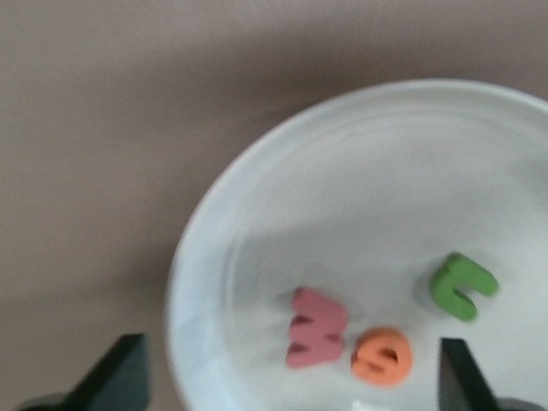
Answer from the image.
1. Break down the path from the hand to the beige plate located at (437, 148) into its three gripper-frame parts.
The end effector reaches the beige plate with its fingertips after moving 5.4 cm to the right, 5.9 cm up and 5.3 cm forward.
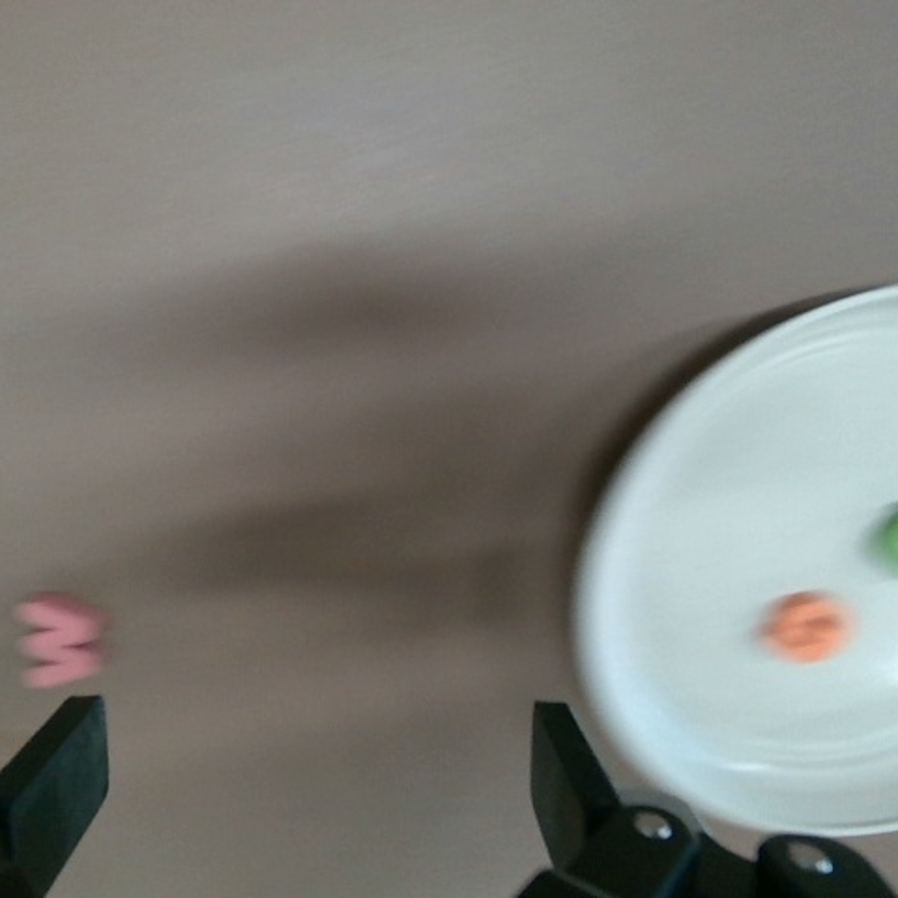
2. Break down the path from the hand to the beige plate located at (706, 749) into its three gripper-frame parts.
The end effector reaches the beige plate located at (706, 749) with its fingertips after moving 13.5 cm to the right, 6.2 cm down and 9.4 cm forward.
